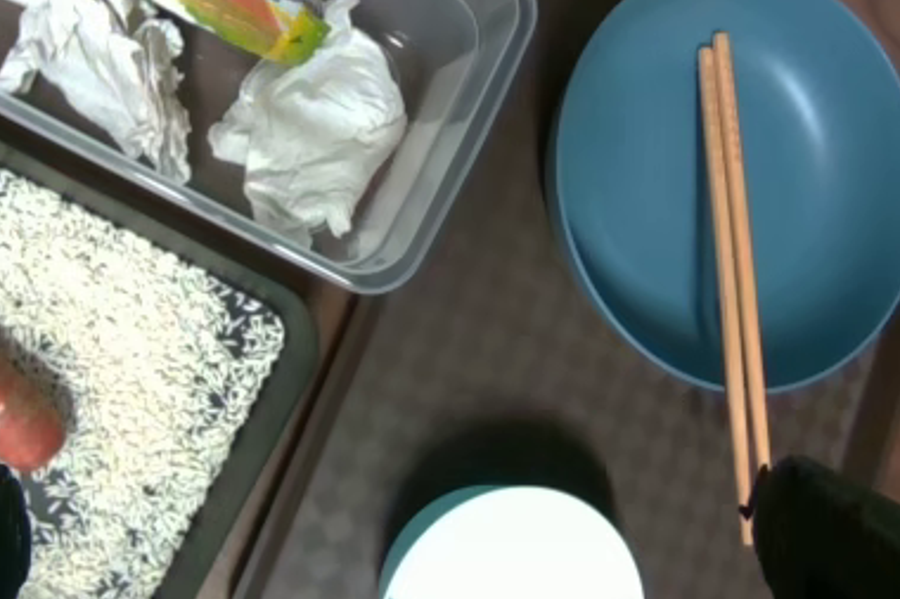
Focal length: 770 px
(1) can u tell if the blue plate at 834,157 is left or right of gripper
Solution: right
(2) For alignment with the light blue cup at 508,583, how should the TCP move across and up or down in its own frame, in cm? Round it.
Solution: right 6 centimeters, down 23 centimeters
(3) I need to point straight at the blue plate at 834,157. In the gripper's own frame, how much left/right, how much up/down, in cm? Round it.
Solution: right 24 centimeters, down 7 centimeters
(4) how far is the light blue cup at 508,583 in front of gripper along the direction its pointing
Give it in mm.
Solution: 179 millimeters
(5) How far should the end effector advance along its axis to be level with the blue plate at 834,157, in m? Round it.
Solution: 0.31 meters
